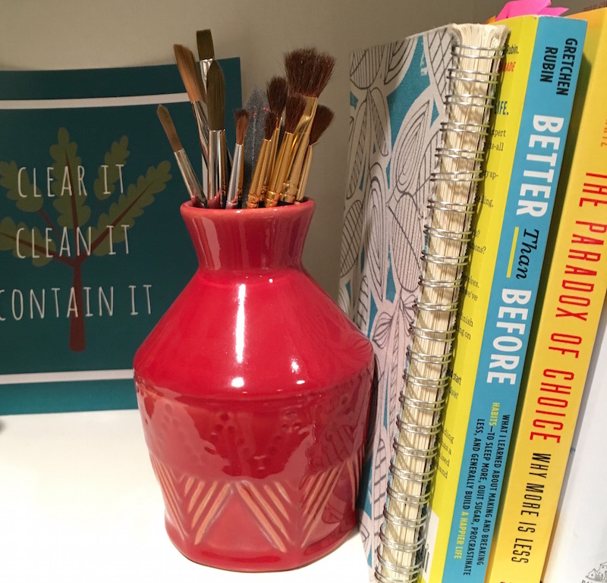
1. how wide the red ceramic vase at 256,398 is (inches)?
3.6in
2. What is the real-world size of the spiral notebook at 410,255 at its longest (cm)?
20.9cm
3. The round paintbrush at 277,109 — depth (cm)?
35.8cm
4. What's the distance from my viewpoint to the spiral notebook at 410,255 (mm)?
346mm
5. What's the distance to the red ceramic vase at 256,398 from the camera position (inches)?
13.4in
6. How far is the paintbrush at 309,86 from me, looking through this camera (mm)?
348mm
